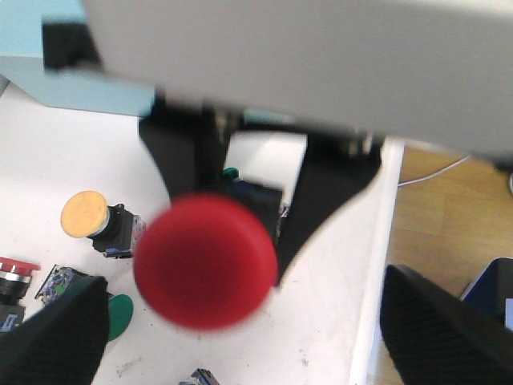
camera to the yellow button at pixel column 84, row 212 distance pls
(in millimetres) 305 mm.
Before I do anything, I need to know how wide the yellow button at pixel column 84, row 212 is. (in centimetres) 3.7 cm.
